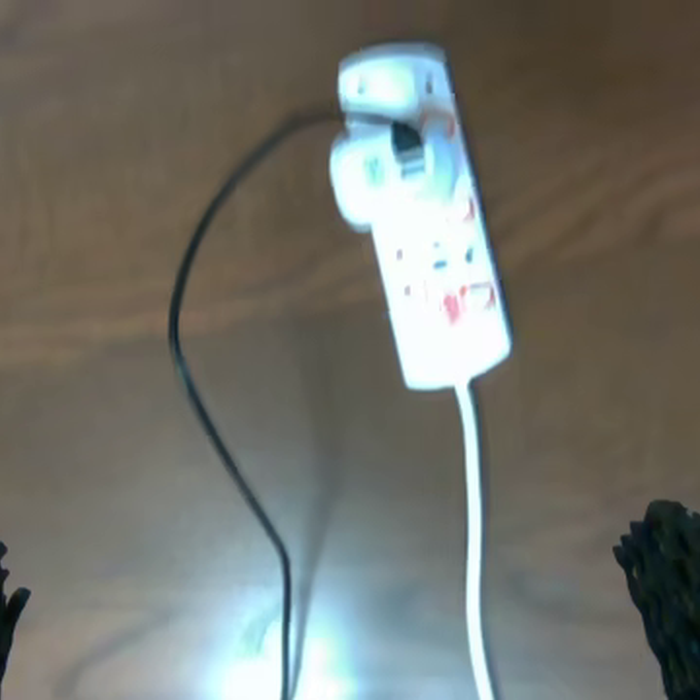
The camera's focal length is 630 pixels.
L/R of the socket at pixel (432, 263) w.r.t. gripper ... right
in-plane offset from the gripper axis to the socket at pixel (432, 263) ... 8.1 centimetres to the right, 4.1 centimetres down
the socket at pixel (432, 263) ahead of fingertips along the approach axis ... 29.4 centimetres
